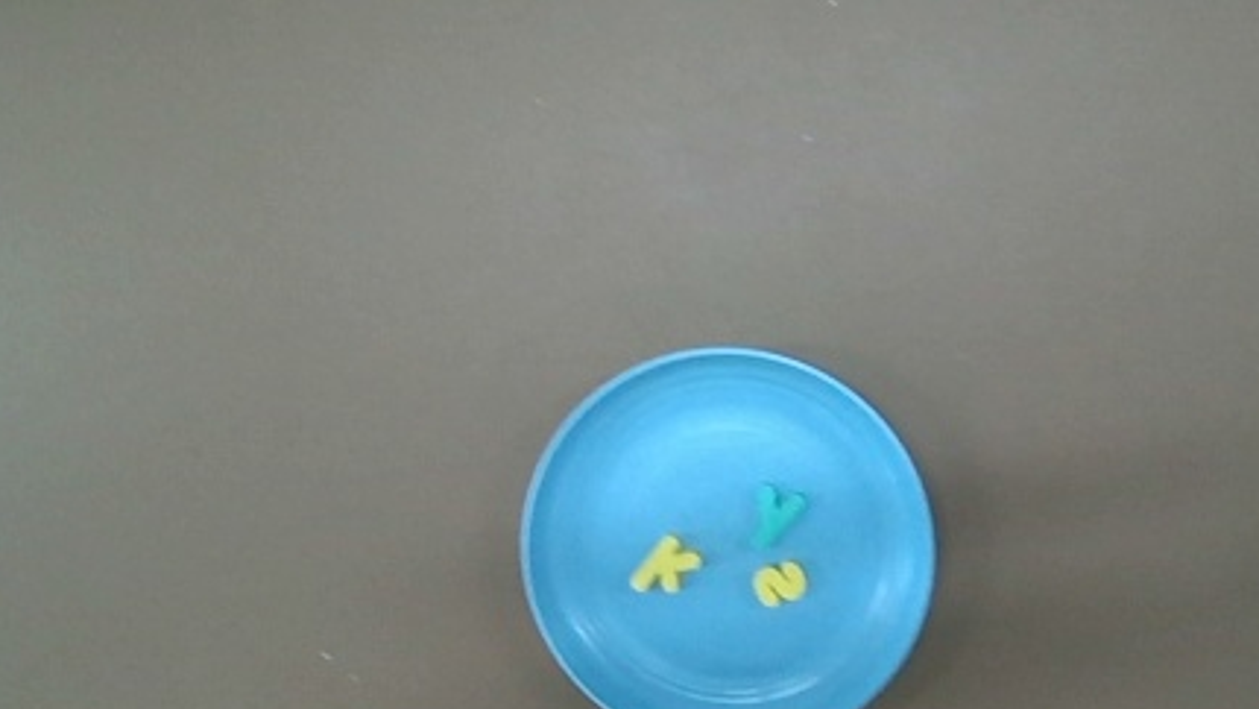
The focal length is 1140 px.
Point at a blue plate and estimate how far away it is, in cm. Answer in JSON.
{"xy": [674, 446], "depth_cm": 55.9}
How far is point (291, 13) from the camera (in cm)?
56.1
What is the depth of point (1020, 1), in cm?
54.1
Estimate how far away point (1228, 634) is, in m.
0.558
